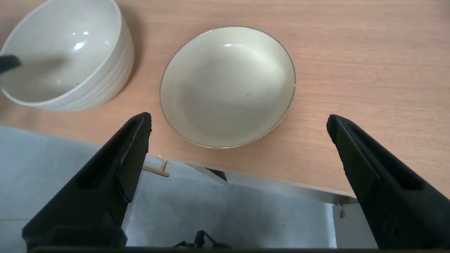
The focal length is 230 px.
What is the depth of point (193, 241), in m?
0.930
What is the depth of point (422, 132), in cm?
19.9
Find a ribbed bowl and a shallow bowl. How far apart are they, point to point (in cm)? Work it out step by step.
Ribbed bowl: pixel (67, 52), depth ≈ 28.8 cm
Shallow bowl: pixel (228, 83), depth ≈ 25.4 cm
Gap in the image plane ≈ 21.0 cm
Depth gap = 28.8 - 25.4 = 3.4 cm
Total distance = √(gap in the image plane² + depth gap²) = √(21.0² + 3.4²) = 21.3 cm
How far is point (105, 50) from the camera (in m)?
0.295
